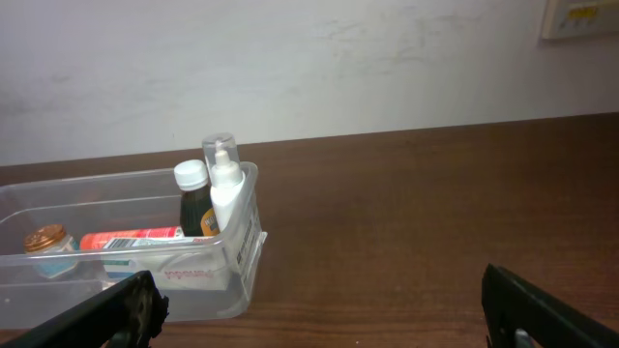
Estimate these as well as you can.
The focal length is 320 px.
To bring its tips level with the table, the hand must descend seven inches.
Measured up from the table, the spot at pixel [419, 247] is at zero inches.
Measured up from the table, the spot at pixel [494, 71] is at four inches.
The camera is ten inches above the table.
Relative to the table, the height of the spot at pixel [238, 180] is four inches.
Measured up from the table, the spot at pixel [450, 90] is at three inches.
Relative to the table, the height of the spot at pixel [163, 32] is nine inches.
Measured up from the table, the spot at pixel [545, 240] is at zero inches.
